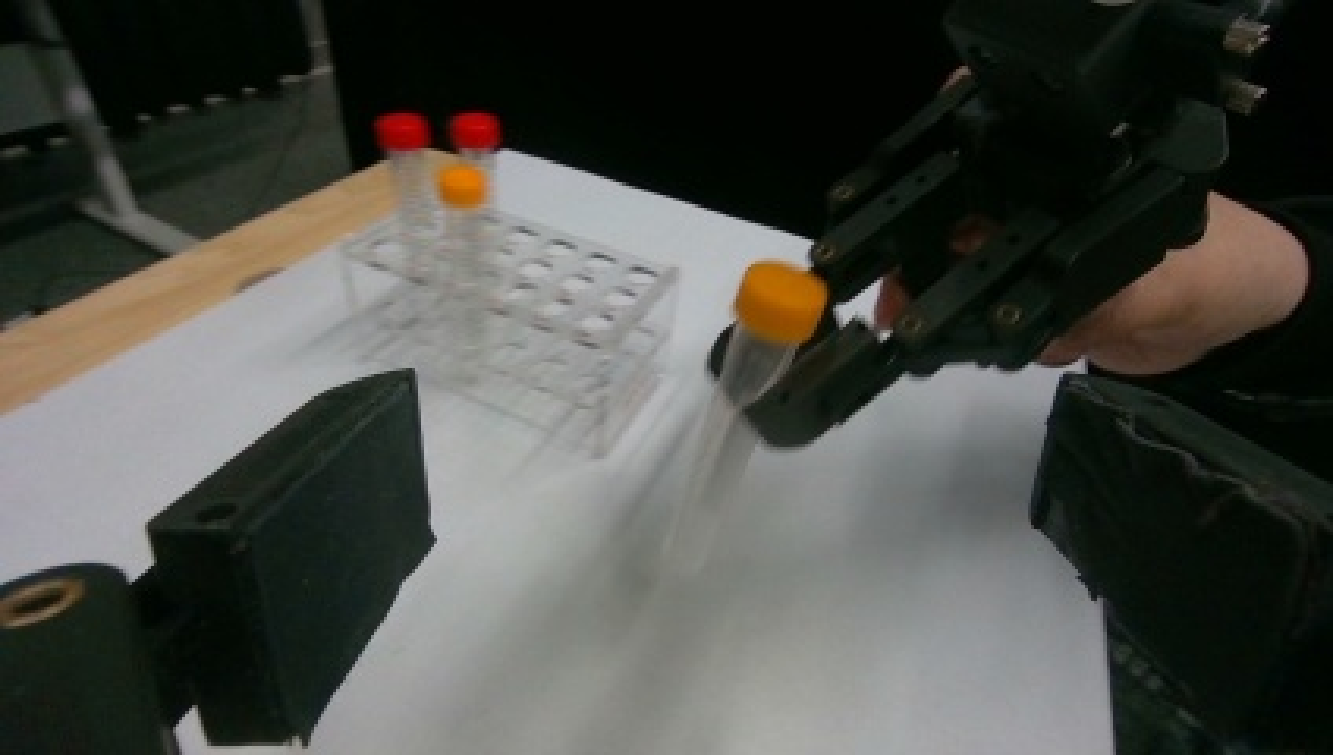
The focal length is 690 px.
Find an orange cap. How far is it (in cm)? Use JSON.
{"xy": [784, 290], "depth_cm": 16.6}
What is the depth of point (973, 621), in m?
0.298
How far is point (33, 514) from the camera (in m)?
0.286
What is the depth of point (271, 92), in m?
2.235
